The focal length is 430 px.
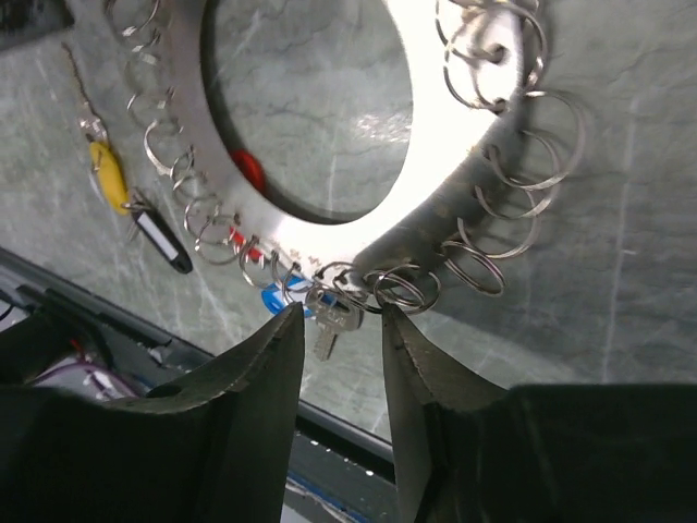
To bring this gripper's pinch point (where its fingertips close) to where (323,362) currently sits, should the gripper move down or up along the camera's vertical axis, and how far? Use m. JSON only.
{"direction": "down", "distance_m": 0.033}

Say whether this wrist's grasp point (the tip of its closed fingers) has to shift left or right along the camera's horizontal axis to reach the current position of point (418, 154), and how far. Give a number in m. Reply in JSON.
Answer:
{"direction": "right", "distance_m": 0.023}

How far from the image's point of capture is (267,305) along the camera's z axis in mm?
212

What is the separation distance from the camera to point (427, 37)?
108mm

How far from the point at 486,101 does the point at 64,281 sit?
464 mm

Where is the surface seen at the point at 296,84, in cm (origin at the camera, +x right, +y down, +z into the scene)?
(-2.0, -5.7, 13.9)

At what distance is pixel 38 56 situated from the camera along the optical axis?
0.228m

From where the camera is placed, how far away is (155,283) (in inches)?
11.48

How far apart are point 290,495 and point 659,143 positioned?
337 mm

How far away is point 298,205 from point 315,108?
0.133 ft

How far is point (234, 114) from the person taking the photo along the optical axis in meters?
0.163

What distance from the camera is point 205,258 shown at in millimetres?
232

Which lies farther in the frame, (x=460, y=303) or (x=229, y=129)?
(x=229, y=129)

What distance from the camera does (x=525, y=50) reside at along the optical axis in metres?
0.097

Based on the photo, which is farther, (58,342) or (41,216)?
(58,342)

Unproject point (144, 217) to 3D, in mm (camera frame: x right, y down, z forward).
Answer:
(-120, -23, 240)

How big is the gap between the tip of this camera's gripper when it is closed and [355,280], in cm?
1.5

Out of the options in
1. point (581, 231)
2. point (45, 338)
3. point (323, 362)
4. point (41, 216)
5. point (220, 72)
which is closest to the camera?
point (581, 231)

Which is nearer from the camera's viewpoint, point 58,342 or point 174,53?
point 174,53

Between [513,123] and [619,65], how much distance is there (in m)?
0.025

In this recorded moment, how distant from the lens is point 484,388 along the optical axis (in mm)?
76

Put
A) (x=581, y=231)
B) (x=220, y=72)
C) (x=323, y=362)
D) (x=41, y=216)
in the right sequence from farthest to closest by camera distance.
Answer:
(x=41, y=216), (x=323, y=362), (x=220, y=72), (x=581, y=231)

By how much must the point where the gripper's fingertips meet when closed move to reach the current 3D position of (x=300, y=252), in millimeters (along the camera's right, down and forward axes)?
(-17, -21, 22)

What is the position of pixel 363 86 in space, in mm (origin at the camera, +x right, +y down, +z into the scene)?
(2, -51, 126)

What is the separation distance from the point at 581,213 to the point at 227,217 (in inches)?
5.57

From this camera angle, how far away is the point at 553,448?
3.1 centimetres

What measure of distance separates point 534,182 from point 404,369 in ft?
0.199
